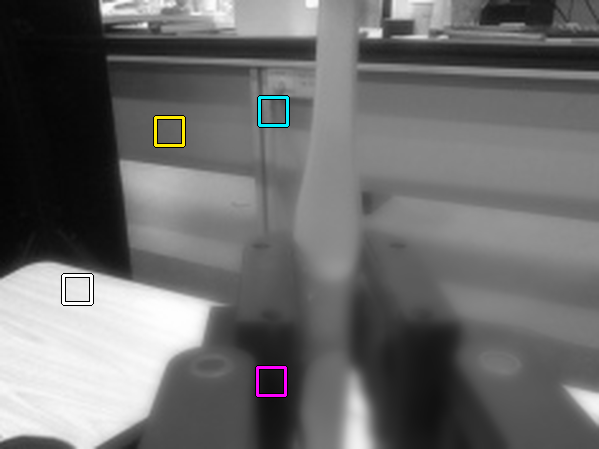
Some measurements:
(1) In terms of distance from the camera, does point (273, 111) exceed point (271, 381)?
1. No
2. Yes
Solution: 2. Yes
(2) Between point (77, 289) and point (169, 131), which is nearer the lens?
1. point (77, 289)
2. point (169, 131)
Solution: 1. point (77, 289)
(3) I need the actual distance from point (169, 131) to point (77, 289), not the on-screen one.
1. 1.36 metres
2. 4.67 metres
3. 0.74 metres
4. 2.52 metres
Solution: 1. 1.36 metres
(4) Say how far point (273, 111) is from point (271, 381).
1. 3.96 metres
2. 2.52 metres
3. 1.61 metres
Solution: 3. 1.61 metres
